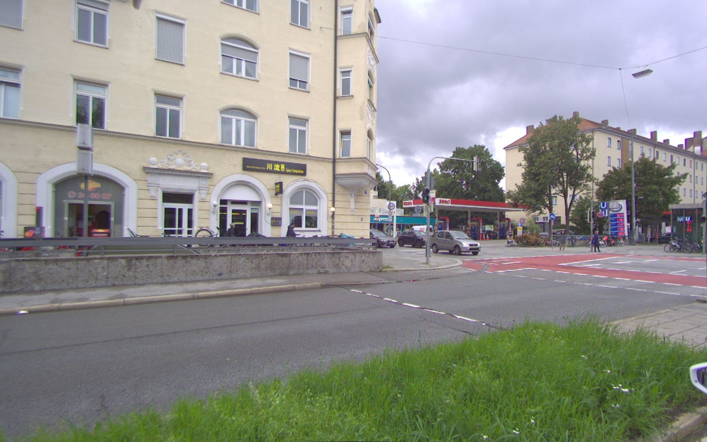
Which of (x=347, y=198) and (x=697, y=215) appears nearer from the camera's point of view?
(x=347, y=198)

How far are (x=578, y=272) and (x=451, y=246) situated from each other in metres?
10.7

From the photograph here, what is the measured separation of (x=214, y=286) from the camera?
29.2 ft

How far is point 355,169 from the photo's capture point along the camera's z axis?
69.0ft

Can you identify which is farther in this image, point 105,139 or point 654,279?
point 105,139

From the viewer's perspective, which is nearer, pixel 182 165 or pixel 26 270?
pixel 26 270

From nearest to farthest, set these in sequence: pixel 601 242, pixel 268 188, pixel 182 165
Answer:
pixel 182 165 < pixel 268 188 < pixel 601 242

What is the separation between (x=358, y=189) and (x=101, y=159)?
1303cm

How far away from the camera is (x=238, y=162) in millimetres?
18601

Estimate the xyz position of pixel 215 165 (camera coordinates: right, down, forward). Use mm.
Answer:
(-7020, -2800, 18038)

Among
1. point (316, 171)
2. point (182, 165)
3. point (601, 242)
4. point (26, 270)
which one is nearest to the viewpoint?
point (26, 270)

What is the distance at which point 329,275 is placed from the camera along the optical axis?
1114cm

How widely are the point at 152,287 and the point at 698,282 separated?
48.6 ft

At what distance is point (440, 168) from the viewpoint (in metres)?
79.7

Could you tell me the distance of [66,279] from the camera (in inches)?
332

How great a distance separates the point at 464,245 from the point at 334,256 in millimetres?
13366

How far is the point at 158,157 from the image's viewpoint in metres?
16.8

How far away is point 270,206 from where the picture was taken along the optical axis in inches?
767

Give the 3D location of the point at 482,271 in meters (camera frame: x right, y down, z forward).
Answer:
(4.55, 1.66, 13.08)

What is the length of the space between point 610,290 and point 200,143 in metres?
17.2

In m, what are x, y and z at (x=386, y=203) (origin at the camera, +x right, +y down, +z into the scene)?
(4.37, -2.82, 53.00)

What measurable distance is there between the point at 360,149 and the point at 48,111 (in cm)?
1421

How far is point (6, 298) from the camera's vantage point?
288 inches
